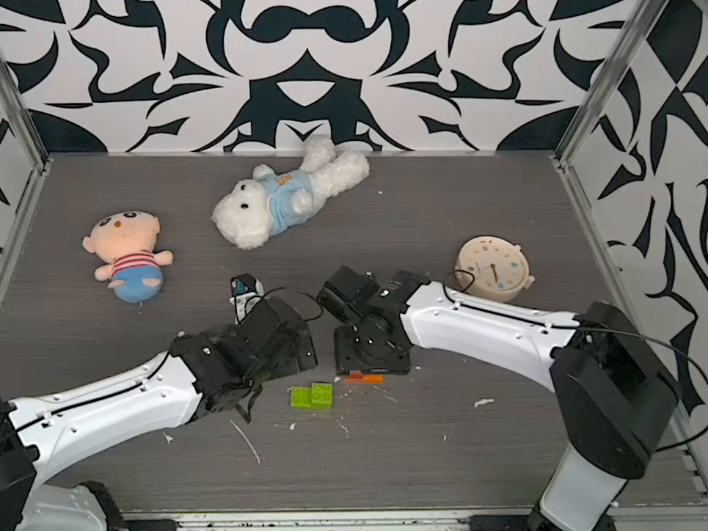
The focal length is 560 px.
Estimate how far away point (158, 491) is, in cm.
81.0
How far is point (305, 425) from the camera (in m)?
0.86
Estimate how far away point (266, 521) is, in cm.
78.0
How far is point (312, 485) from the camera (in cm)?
81.3
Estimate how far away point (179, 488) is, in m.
0.81
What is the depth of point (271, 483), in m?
0.81
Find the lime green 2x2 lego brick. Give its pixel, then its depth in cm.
(320, 392), 86.8 cm
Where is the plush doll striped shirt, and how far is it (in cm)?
(129, 238), 99.0 cm
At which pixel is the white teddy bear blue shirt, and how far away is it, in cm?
(257, 207), 102.4 cm
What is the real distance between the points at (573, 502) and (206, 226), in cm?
71.0
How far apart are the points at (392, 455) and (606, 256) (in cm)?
63.3
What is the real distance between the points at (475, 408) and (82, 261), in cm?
71.1
